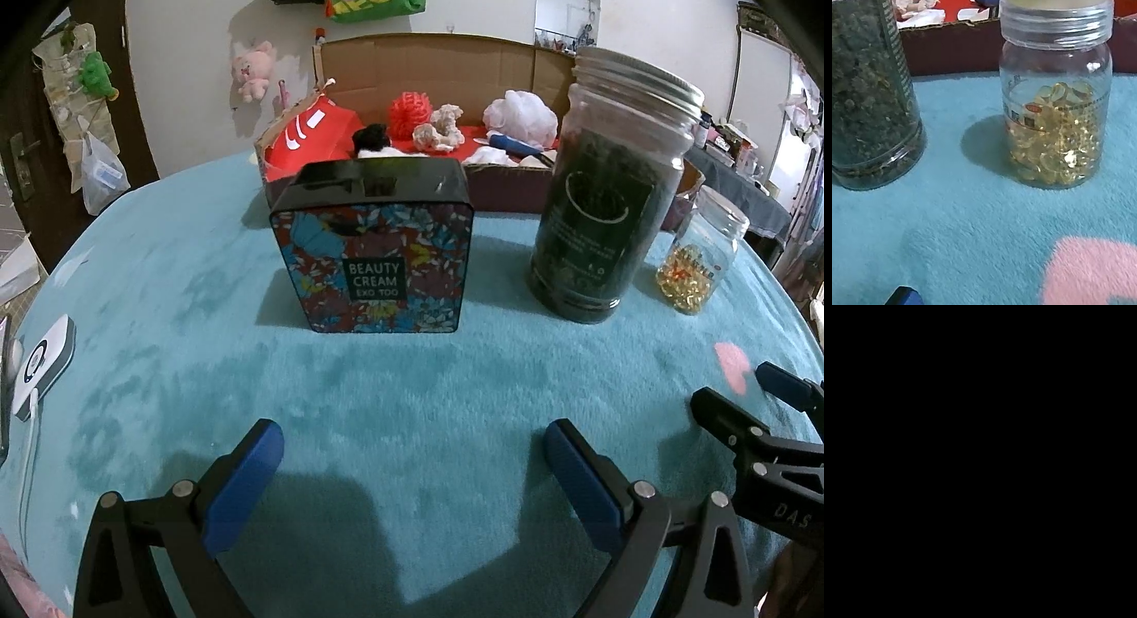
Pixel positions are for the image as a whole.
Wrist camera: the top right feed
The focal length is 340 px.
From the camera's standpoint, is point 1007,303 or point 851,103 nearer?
point 1007,303

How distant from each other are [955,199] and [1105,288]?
7.4cm

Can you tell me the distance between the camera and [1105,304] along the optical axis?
10.0 cm

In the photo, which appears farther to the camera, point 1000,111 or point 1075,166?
point 1000,111

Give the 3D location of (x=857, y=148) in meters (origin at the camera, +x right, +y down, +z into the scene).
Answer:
(-0.058, -0.003, 0.146)

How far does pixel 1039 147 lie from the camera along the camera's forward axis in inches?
5.19

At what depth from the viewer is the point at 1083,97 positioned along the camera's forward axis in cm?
11.8

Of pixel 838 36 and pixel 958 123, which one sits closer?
pixel 838 36

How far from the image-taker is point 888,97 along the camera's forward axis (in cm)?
14.2

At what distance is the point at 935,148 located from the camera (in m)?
0.175

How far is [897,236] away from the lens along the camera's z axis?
0.137 m

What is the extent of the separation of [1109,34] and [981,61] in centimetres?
11.9

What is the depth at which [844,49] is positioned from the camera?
4.68 inches

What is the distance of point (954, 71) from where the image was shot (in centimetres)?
22.8

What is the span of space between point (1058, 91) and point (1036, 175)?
4.2 cm

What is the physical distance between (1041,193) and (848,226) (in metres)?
0.090

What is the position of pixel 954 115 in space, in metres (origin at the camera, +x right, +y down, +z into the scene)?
(-0.017, -0.021, 0.194)
